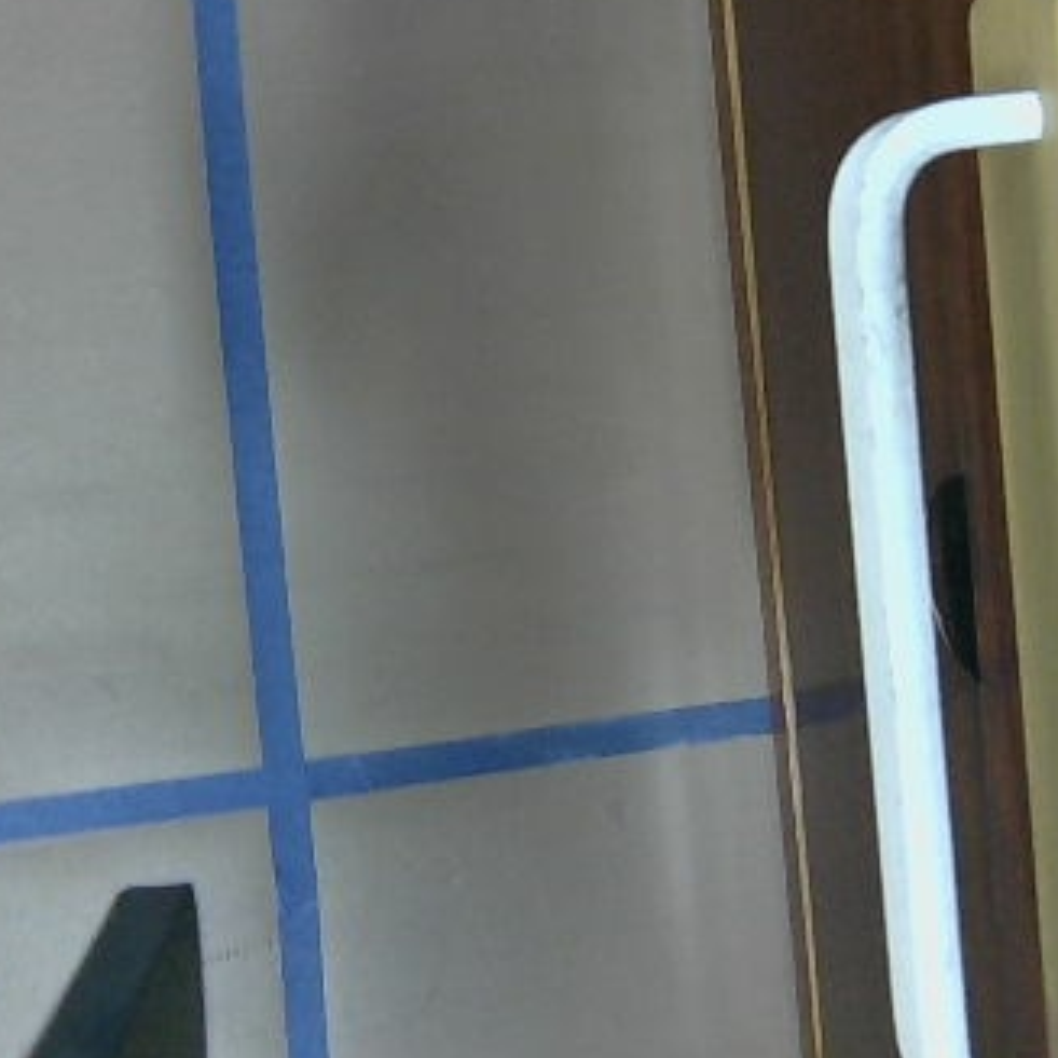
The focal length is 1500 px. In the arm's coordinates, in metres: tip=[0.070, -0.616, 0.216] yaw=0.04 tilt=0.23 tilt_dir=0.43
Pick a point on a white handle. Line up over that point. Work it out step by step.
White handle: pixel (930, 930)
Going straight down, the gripper lands at: (402, 583)
Error right in the picture: about 0.064 m
Error up in the picture: about -0.034 m
Picture right, in the arm's axes = (cos(yaw), sin(yaw)) = (cos(0.04), sin(0.04)) = (0.999, 0.040)
Picture up, in the arm's axes = (-sin(yaw), cos(yaw)) = (-0.040, 0.999)
Move = error right * picture right + error up * picture up = 0.064 * (0.999, 0.040) + (-0.034) * (-0.040, 0.999) = (0.065, -0.031) m
Goal = tip + move = (0.070, -0.616) + (0.065, -0.031) = (0.135, -0.647) m
Distance to move = sqrt(0.065^2 + (-0.031)^2) = 0.072 m
Lined up to begin with (within 0.02 m)? 0.072 >= 0.02, so no
